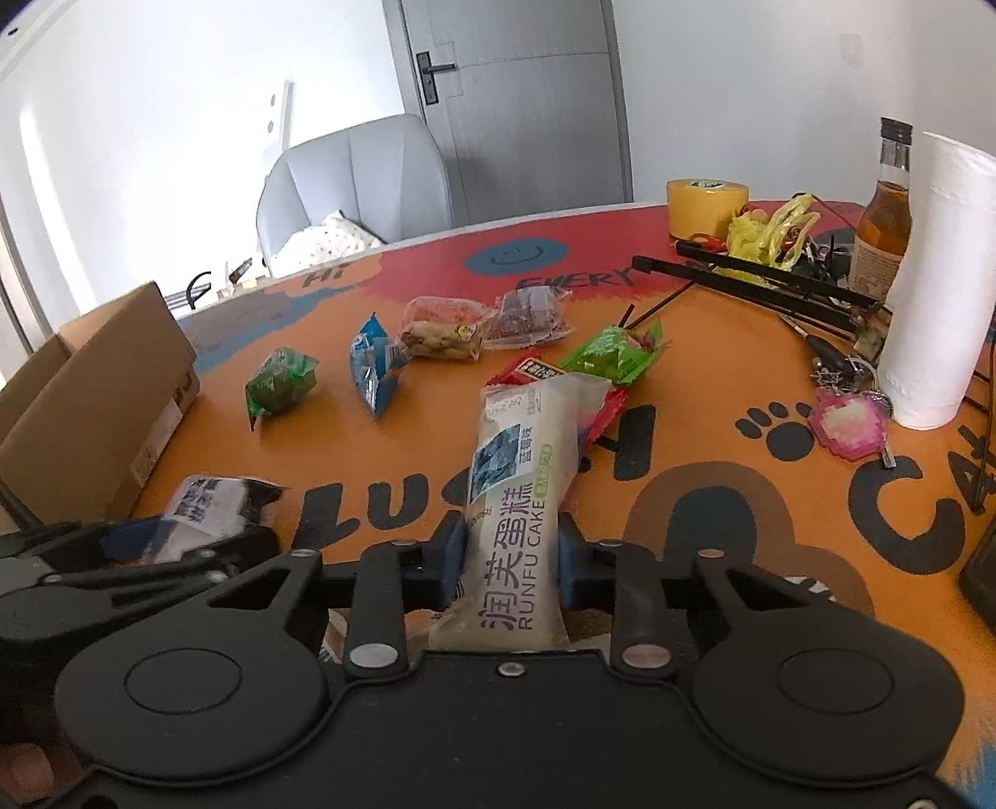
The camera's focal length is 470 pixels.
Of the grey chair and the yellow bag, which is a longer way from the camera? The grey chair
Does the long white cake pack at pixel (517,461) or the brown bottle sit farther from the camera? The brown bottle
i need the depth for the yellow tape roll Roughly 36.3 cm
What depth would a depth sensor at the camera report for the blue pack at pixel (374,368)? Roughly 24.8 cm
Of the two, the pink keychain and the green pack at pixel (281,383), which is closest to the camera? The pink keychain
